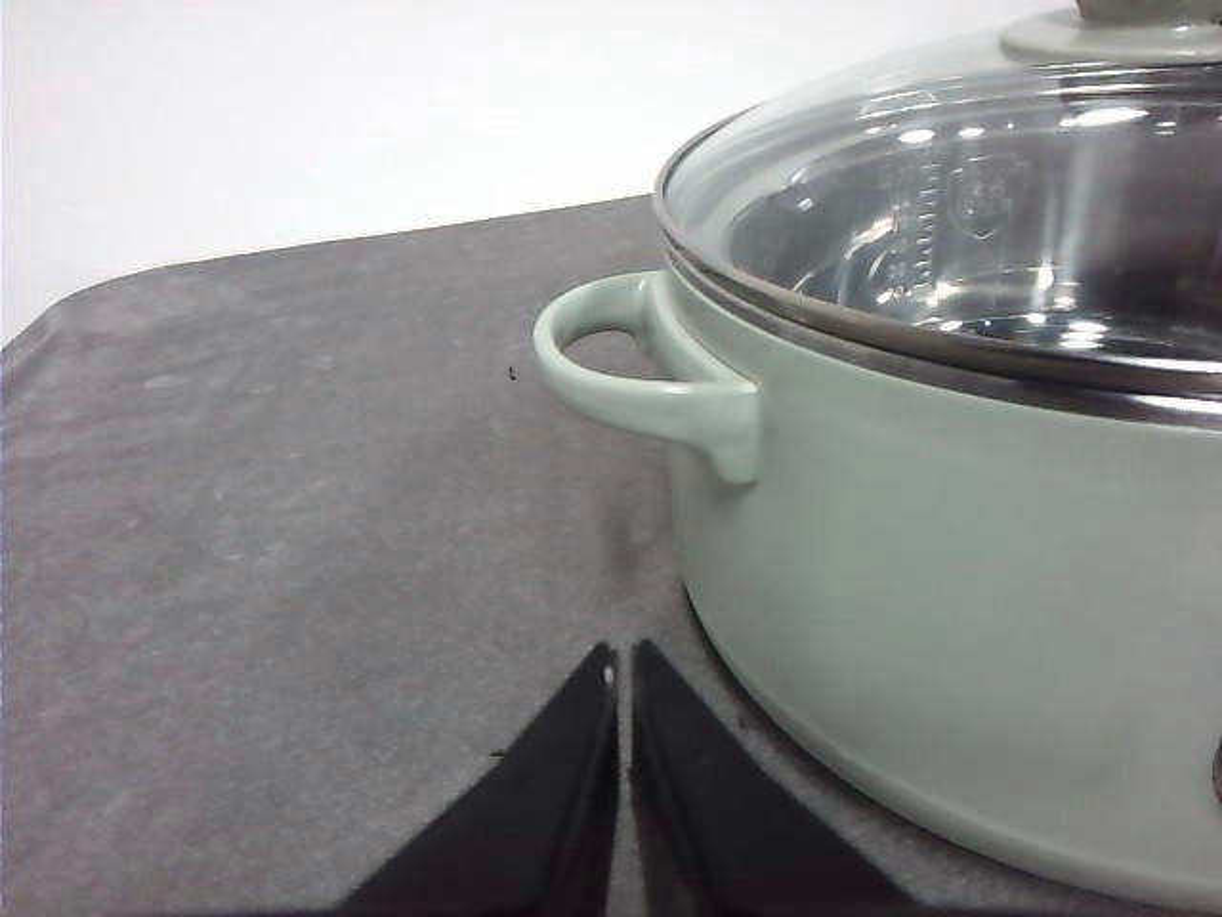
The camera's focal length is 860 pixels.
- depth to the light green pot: 157 millimeters.
